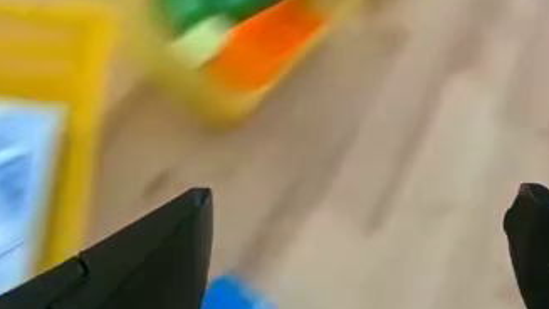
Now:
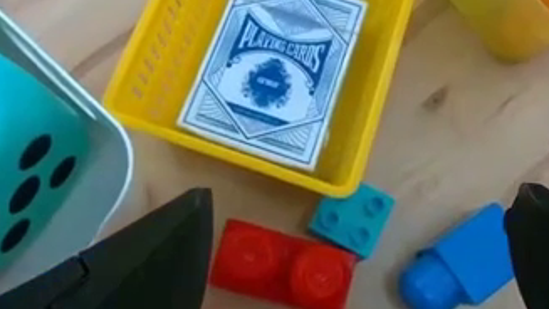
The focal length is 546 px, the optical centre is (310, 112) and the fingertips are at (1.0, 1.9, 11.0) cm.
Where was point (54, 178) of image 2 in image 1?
out of view
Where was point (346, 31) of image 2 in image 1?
[44, 140]
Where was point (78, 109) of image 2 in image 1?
out of view
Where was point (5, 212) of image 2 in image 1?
out of view
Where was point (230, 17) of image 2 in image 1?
out of view
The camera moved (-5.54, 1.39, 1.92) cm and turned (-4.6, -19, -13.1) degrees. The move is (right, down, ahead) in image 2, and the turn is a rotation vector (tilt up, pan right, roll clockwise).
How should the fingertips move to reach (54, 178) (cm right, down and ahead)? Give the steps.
In image 1: out of view, so can't triangulate
Depth: about 23.9 cm
Right of the camera = (x - centre x) * depth / focal length = (54 - 310) * 23.9 / 546 = -11.2 cm
Down from the camera = (y - centre y) * depth / focal length = (178 - 112) * 23.9 / 546 = 2.9 cm
Offset = (right, down, depth) - fingertips = (-11.2, 2.9, 23.9) - (1.0, 1.9, 11.0) = (-12.2, 1.0, 12.9) cm
Is that point where the fingertips would close? no
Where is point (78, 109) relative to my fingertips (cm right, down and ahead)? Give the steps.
In image 1: out of view, so can't triangulate
Depth: about 22.8 cm
Right of the camera = (x - centre x) * depth / focal length = (78 - 310) * 22.8 / 546 = -9.7 cm
Down from the camera = (y - centre y) * depth / focal length = (109 - 112) * 22.8 / 546 = -0.1 cm
Offset = (right, down, depth) - fingertips = (-9.7, -0.1, 22.8) - (1.0, 1.9, 11.0) = (-10.7, -2.0, 11.8) cm
Is that point where the fingertips would close? no
